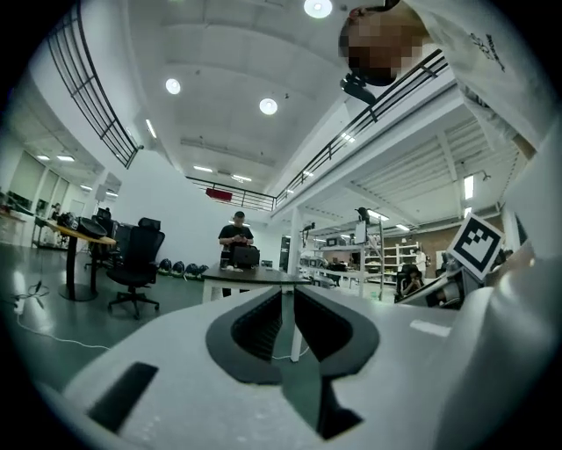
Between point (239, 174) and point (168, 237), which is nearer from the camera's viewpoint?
point (168, 237)

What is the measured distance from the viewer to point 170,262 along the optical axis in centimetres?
280.2

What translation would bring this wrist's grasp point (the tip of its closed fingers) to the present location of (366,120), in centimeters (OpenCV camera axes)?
(160.1, -206.7, 188.3)

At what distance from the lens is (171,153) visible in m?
5.985

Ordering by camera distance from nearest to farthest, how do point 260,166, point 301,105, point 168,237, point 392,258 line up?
point 168,237 → point 301,105 → point 392,258 → point 260,166

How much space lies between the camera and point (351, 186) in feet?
8.562

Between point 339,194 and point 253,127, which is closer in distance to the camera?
point 339,194

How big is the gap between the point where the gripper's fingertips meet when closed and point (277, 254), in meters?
6.855

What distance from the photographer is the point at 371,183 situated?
2587mm

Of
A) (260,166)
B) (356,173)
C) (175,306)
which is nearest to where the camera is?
(175,306)

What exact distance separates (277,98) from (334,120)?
2156mm

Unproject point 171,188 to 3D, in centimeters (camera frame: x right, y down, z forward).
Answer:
(-338.6, -102.3, 320.0)

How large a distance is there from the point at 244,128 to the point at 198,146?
9.996ft

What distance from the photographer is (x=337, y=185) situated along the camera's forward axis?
2491 millimetres

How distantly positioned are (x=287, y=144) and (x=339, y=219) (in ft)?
13.574

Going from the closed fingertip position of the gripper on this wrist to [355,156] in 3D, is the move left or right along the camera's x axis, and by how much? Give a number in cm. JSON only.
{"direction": "right", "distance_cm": 115.0}

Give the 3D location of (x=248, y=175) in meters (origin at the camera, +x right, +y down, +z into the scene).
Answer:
(-2.436, -3.130, 8.320)

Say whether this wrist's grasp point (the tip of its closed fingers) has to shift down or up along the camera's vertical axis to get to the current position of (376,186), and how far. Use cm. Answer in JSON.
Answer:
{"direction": "up", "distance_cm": 88.3}

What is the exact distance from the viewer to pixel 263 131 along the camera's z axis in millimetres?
5097

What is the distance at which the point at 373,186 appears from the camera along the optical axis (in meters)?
2.693

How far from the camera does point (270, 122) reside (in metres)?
4.642

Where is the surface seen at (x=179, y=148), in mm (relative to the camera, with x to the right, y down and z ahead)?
(-6086, -4264, 5893)

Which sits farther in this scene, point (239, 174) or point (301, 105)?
point (239, 174)

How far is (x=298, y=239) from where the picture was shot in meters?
3.436

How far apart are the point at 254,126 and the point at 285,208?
3.886 m

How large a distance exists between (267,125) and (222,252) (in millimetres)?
5580

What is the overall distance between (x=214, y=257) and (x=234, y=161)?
5.888m
